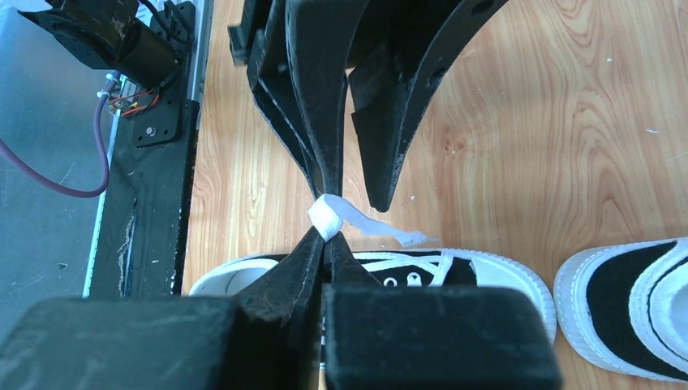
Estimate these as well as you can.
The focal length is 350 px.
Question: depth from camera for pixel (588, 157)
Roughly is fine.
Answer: ~0.25 m

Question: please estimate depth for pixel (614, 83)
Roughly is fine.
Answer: ~0.26 m

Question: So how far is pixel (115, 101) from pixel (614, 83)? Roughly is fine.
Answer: ~0.54 m

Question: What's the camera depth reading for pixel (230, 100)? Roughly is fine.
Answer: ~0.39 m

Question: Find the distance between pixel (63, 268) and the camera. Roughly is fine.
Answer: ~0.41 m

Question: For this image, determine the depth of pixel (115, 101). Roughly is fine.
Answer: ~0.45 m

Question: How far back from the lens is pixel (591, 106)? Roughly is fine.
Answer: ~0.26 m

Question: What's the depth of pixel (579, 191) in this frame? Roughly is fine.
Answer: ~0.25 m

